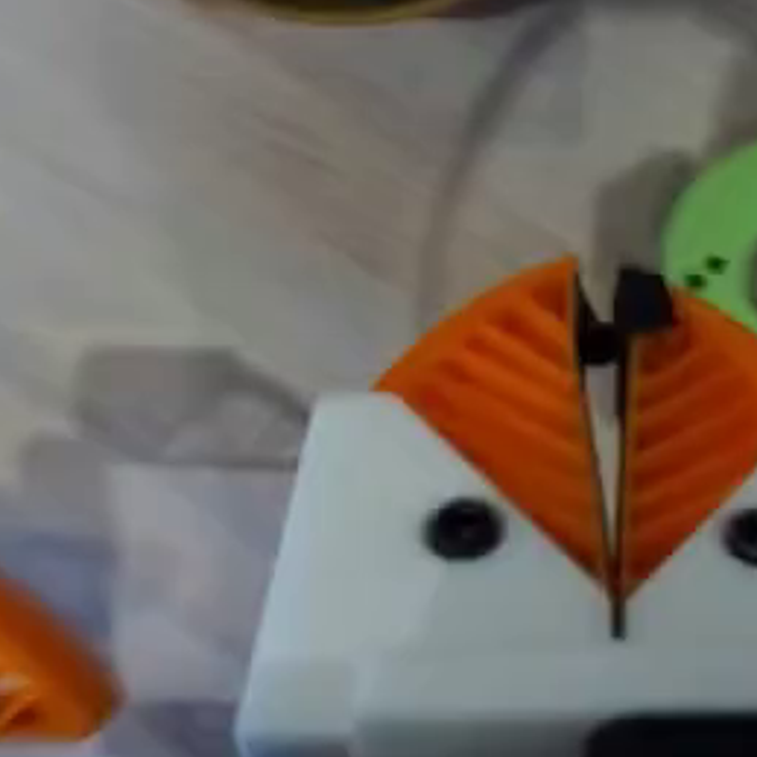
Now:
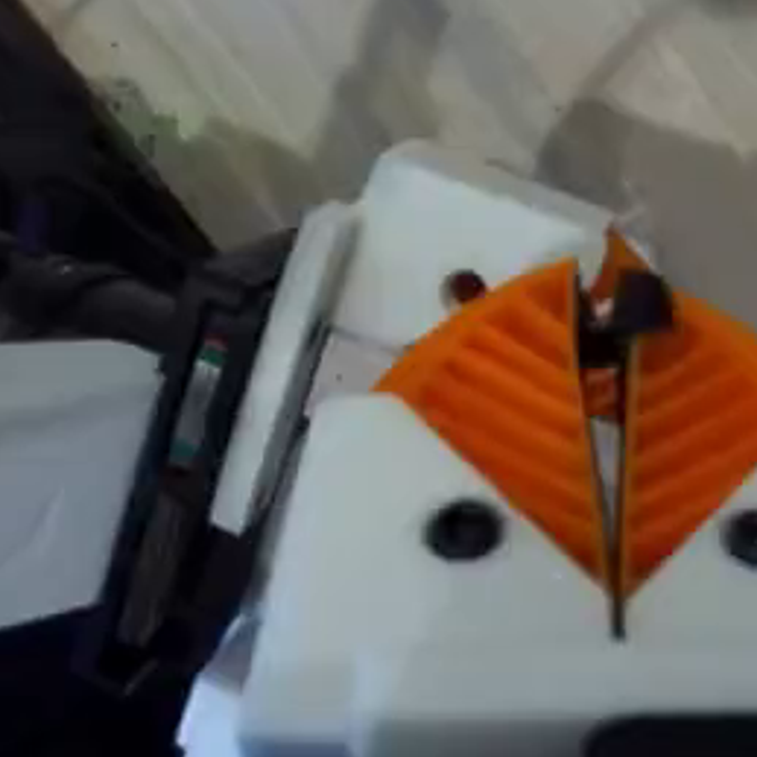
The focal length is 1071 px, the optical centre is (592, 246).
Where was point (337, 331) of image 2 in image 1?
out of view
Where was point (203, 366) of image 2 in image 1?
out of view
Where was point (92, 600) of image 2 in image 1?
out of view
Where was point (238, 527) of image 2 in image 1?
out of view
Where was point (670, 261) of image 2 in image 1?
[232, 470]
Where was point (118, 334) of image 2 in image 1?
out of view
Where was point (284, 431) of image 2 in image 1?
out of view
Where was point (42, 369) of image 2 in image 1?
out of view
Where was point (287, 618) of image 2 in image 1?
on the gripper
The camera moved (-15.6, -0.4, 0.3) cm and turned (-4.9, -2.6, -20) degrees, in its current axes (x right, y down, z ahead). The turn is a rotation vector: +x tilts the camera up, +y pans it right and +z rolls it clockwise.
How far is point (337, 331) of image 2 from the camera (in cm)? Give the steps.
Same point in image 1: out of view, so can't triangulate
Estimated depth ≈ 22.9 cm
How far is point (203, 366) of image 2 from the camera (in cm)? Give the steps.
Same point in image 1: out of view, so can't triangulate
Estimated depth ≈ 22.4 cm
